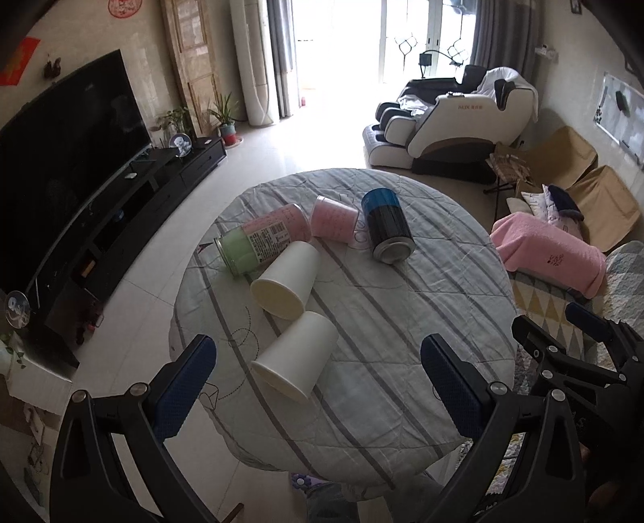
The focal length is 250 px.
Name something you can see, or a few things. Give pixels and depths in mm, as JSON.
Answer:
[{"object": "blue-and-black tin", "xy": [387, 226], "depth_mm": 335}, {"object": "pink cup", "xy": [331, 219], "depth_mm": 357}, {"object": "green-and-pink can", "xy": [262, 241], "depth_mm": 327}, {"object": "round bench", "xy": [402, 321], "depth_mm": 307}]

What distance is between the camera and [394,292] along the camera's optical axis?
1.097 feet

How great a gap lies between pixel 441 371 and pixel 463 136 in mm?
1832

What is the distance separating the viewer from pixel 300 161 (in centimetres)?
183.8

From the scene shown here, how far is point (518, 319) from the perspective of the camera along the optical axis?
0.13m

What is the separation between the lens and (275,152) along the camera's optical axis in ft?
6.38

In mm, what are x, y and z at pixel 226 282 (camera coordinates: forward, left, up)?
(351, 132, -26)

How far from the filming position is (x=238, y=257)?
32.0 cm

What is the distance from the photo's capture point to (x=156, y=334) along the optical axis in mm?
1026

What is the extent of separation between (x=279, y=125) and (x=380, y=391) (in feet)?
8.83

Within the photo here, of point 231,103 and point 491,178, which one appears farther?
point 231,103

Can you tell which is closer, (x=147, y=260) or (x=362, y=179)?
(x=362, y=179)

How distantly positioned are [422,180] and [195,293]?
1767mm

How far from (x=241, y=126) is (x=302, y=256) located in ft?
8.95

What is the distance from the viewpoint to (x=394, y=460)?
0.20m

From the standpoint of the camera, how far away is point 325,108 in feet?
8.58

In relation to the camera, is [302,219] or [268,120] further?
[268,120]

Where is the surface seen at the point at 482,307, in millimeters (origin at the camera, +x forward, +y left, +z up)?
(308, -249, -64)
